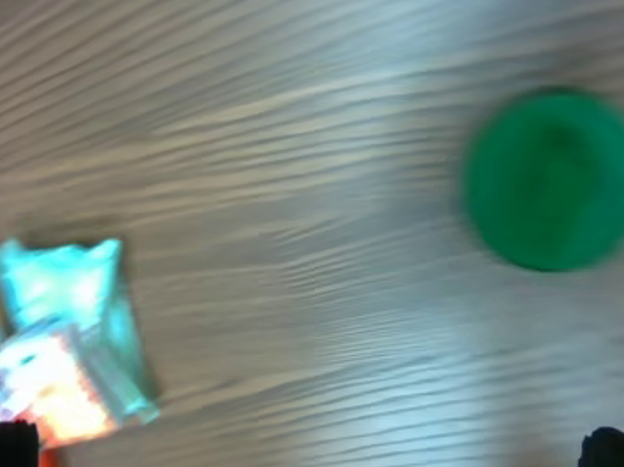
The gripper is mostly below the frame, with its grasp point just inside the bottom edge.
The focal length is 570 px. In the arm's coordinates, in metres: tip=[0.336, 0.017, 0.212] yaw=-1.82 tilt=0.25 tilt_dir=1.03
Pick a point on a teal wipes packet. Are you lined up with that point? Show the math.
Teal wipes packet: pixel (58, 281)
Going straight down, the gripper lands at: (415, 169)
Offset right in the picture ~ -0.205 m
Offset up in the picture ~ -0.074 m
Picture right, in the arm's axes = (cos(yaw), sin(yaw)) = (cos(-1.82), sin(-1.82)) = (-0.247, -0.969)
Picture up, in the arm's axes = (-sin(yaw), cos(yaw)) = (0.969, -0.247)
Move = offset right * picture right + offset up * picture up = -0.205 * (-0.247, -0.969) + (-0.074) * (0.969, -0.247) = (-0.021, 0.217) m
New position = tip + move = (0.336, 0.017) + (-0.021, 0.217) = (0.315, 0.234) m
Length of the move = sqrt((-0.021)**2 + 0.217**2) = 0.218 m
Lined up (within 0.02 m)? 0.218 >= 0.02, so no
